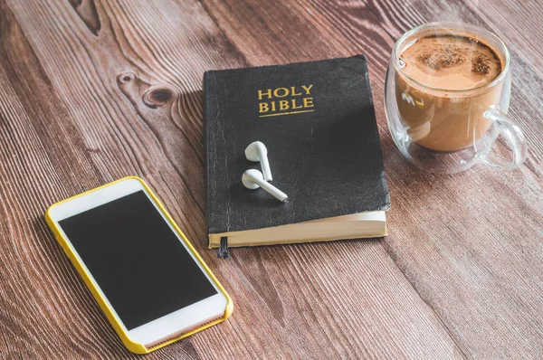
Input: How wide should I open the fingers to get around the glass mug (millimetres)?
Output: Probably around 102 mm.
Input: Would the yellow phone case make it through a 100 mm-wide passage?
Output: Yes.
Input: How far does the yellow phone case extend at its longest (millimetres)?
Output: Looks like 128 mm.
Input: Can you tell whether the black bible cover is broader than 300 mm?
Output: No.
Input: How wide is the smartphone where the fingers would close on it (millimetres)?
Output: Roughly 76 mm.
